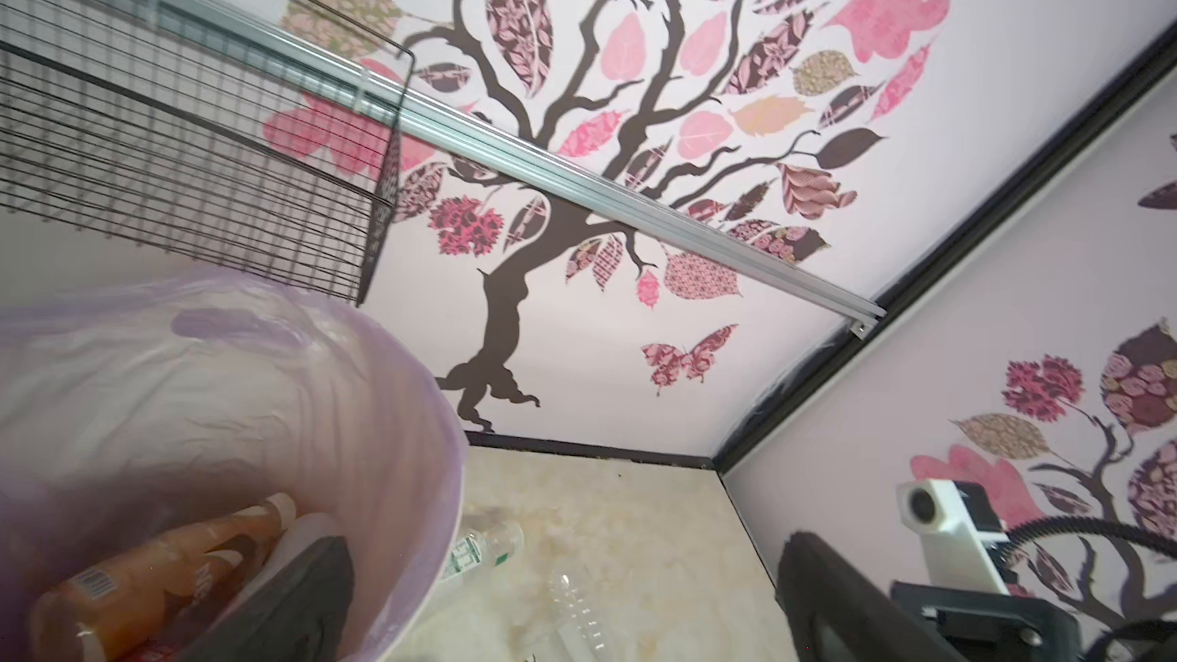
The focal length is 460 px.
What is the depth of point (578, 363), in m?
0.74
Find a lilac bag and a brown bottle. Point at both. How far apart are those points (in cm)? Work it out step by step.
Lilac bag: pixel (108, 417), depth ≈ 31.8 cm
Brown bottle: pixel (126, 596), depth ≈ 30.1 cm
Difference across the image ≈ 11.0 cm
Depth difference = 31.8 − 30.1 = 1.7 cm
Total distance = √(difference across the image² + depth difference²) = √(11.0² + 1.7²) = 11.1 cm
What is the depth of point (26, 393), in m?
0.26
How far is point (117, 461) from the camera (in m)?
0.34
